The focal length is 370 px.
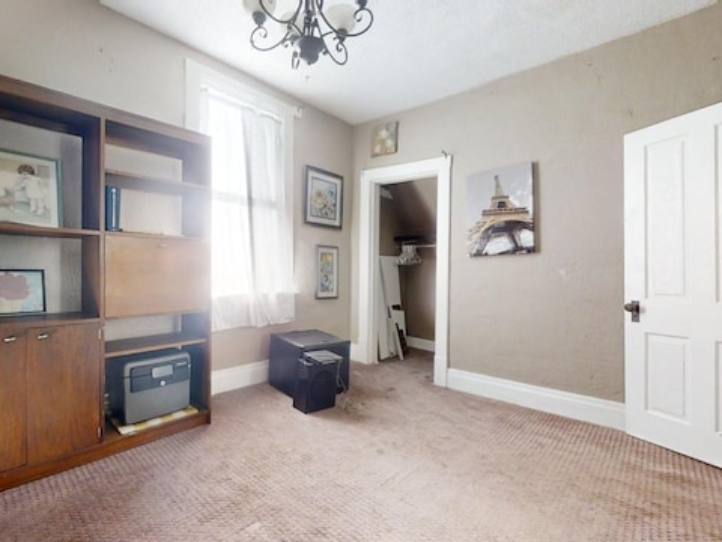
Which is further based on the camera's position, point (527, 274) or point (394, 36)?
point (527, 274)

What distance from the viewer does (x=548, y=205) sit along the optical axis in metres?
3.01

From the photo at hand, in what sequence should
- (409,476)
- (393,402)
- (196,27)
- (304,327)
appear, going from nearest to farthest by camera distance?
(409,476) → (196,27) → (393,402) → (304,327)

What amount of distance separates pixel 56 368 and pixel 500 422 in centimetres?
275

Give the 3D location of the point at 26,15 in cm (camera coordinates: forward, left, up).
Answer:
(184, 188, 143)

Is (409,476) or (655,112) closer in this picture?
(409,476)

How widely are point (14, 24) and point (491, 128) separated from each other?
3.32 metres

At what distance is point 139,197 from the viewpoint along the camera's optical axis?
230 centimetres

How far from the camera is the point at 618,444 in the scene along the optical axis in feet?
8.11

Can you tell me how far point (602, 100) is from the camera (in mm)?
2813

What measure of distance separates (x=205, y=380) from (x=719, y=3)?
3.88 meters

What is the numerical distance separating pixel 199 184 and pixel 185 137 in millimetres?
294

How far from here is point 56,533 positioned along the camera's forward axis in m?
1.29

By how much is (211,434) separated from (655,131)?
333cm

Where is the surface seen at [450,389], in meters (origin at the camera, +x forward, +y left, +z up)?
(3.41, -0.77, -1.05)

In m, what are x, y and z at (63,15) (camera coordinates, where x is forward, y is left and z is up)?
(1.98, 1.77, 1.52)

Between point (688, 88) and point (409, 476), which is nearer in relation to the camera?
point (409, 476)

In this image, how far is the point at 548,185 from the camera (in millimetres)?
3007

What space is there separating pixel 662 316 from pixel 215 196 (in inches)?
123

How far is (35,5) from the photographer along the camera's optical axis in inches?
73.8

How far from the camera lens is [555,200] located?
117 inches

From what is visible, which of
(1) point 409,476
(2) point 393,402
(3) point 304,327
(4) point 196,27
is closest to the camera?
(1) point 409,476

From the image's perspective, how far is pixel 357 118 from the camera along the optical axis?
395cm
